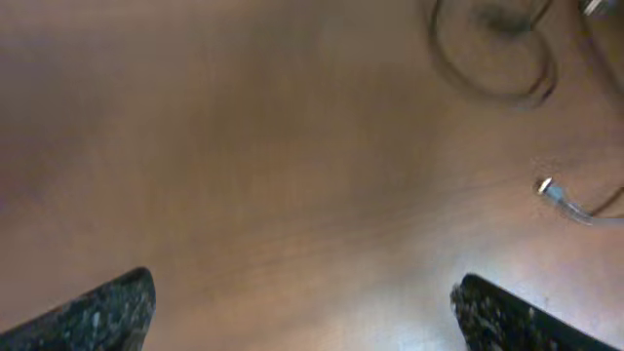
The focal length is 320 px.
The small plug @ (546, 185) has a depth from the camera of 38 cm.
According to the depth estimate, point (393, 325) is 30 cm from the camera.
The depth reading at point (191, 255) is 27 cm.
